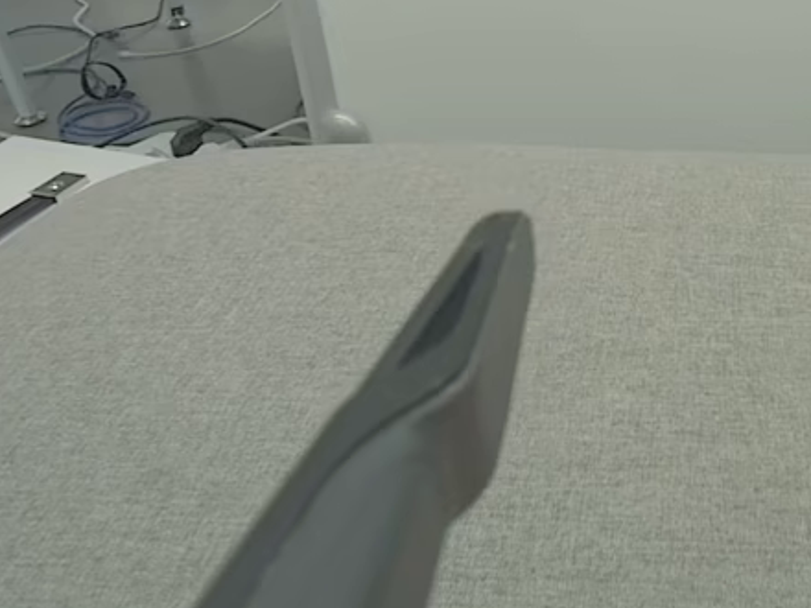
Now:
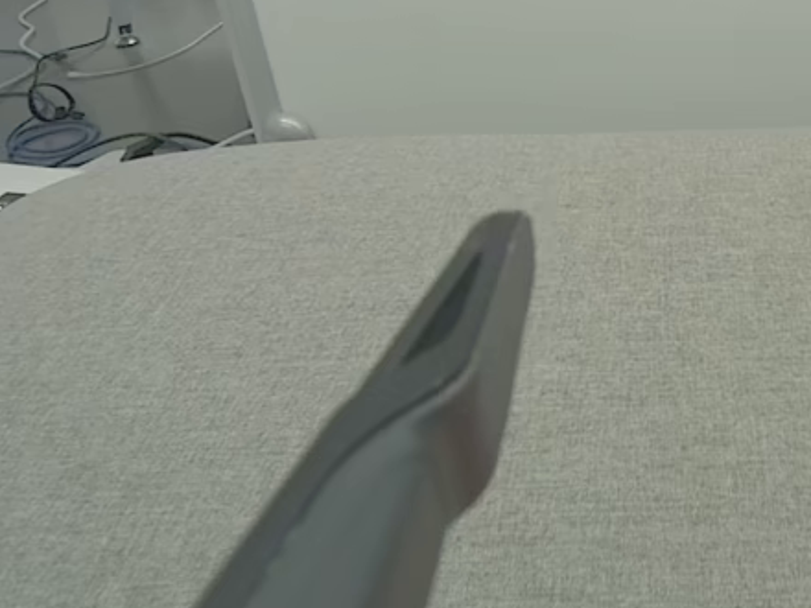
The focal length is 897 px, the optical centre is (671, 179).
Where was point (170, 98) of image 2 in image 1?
[218, 82]
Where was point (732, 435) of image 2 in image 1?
[804, 479]
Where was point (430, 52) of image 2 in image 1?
[487, 57]
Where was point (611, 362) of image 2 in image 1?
[681, 395]
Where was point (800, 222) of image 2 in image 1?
out of view
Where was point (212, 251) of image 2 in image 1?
[282, 255]
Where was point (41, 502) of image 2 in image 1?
[117, 505]
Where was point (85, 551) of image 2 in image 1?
[162, 559]
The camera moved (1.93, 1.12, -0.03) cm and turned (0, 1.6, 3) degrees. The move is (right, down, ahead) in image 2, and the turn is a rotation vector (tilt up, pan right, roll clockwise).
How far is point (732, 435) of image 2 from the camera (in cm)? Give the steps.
In image 1: (804, 479)
Lens distortion: small
With the camera's turn undone = (804, 479) rotated by (0, -1.6, -3) degrees = (794, 471)
Disparity in x = 794 - 732 = 62 px
Pixels from centre = 794 - 671 = 123 px
Depth = (focal length · move right - pixels from centre · move ahead) / disparity = (897 · 1.93 - 123 · (-0.03)) / 62 = (1731.21 - (-3.69)) / 62 = 1734.9 / 62 = 28.0 cm
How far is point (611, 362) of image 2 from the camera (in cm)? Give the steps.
In image 1: (681, 395)
Lens distortion: small
With the camera's turn undone = (681, 395) rotated by (0, -1.6, -3) degrees = (667, 395)
Disparity in x = 667 - 611 = 56 px
Pixels from centre = 667 - 671 = -4 px
Depth = (focal length · move right - pixels from centre · move ahead) / disparity = (897 · 1.93 - (-4) · (-0.03)) / 56 = (1731.21 - 0.12) / 56 = 1731.09 / 56 = 30.9 cm
